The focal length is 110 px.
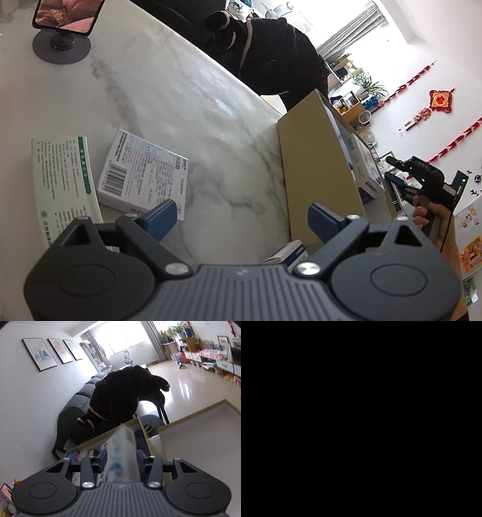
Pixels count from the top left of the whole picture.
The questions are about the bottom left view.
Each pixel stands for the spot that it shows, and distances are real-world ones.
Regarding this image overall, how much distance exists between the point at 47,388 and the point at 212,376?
9.430 feet

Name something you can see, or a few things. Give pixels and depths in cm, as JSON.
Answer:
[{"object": "blurred white-and-blue box", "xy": [120, 453], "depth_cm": 13.6}, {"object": "cardboard box", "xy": [105, 434], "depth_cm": 27.5}]

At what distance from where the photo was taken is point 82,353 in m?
2.667

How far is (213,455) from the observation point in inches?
7.43

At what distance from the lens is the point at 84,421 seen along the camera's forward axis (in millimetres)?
816

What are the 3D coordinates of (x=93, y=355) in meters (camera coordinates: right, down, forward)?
(-0.986, -2.425, 3.265)

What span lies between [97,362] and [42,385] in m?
3.065

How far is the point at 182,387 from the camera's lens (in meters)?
1.832

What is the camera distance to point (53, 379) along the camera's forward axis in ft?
4.298

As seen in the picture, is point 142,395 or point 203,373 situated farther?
point 203,373

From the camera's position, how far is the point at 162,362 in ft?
12.091

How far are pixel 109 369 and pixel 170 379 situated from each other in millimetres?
2148

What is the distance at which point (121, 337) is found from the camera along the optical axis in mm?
3327

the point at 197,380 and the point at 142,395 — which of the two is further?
the point at 197,380

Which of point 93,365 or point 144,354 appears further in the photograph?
point 144,354

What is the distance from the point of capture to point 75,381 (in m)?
1.905

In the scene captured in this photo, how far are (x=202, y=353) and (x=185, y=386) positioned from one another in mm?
956

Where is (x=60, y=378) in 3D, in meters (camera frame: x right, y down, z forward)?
(-0.961, -0.733, 1.483)
